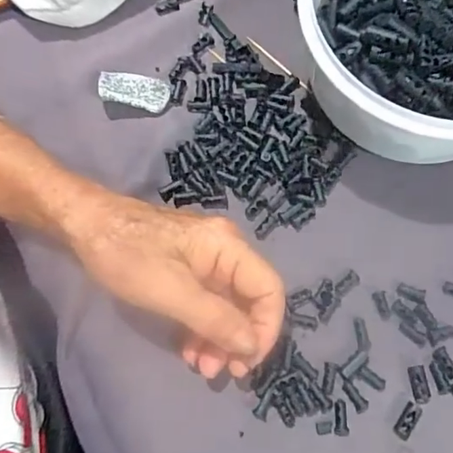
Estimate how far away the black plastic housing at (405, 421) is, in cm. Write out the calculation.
Opposite edges: (418, 404), (398, 437)
Actual span ≈ 2.2 cm
Span in the image = √((418 - 398)² + (437 - 404)²) = 39 px
Focal length ≈ 490 px
Distance from the camera = focal length · actual span / span in the image = 490 · 2.2 / 39 = 27.6 cm
